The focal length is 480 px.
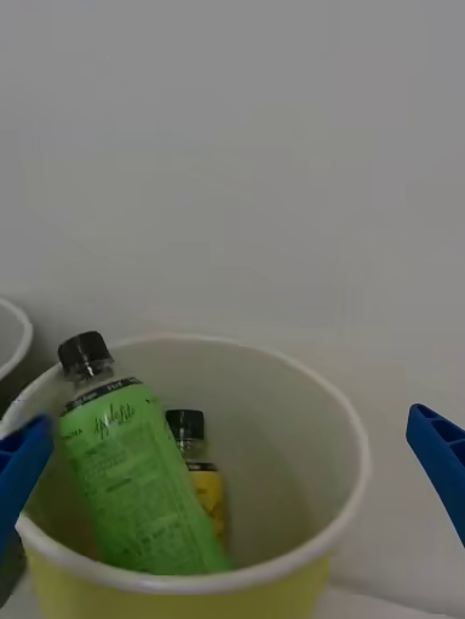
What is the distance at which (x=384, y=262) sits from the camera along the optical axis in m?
0.316

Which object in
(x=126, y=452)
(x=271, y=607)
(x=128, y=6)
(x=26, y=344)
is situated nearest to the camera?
(x=271, y=607)

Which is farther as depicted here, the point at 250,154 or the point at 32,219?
the point at 32,219

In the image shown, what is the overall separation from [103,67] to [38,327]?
8.47 inches

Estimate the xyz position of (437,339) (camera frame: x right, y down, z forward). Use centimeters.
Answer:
(14.0, 2.0, 32.6)

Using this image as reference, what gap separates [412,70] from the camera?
0.275 meters

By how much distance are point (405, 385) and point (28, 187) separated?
0.319 metres

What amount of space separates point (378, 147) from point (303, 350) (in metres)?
0.150

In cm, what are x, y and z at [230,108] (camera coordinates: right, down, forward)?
(-0.1, -13.4, 30.9)

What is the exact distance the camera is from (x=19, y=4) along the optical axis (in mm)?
316

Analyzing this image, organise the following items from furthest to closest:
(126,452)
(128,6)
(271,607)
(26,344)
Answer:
1. (26,344)
2. (128,6)
3. (126,452)
4. (271,607)

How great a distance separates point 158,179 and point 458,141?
0.651 feet

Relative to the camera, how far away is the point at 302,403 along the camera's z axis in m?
0.332

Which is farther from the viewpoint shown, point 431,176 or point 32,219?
point 32,219

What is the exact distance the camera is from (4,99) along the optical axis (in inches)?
13.49

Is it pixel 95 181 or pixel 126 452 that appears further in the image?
pixel 95 181

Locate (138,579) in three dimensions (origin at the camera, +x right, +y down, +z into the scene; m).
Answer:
(-0.036, 0.104, 0.187)

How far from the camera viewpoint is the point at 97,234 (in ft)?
1.175

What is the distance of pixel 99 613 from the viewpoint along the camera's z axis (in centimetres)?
20.9

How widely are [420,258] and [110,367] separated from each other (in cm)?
21.3

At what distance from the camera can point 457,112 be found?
10.91 inches

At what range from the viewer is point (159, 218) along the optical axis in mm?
344

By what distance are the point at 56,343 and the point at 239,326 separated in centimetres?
16.3
